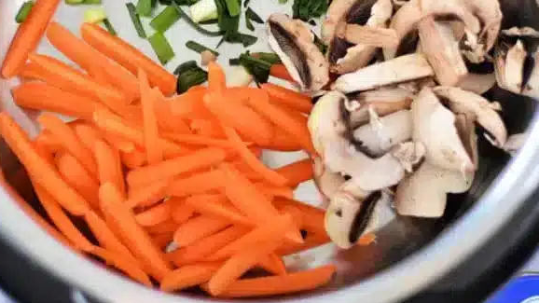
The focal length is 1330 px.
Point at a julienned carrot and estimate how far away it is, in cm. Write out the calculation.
Location: (280, 283)
Opposite edges: (219, 293), (334, 273)
Size in the image = √((334 − 219)² + (293 − 273)²) = 117 px
True size ≈ 4.5 cm
Depth = focal length × true size / size in the image = 1330 × 4.5 / 117 = 51.2 cm
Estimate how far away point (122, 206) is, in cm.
51.4
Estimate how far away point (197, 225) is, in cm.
52.7
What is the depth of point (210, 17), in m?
0.58
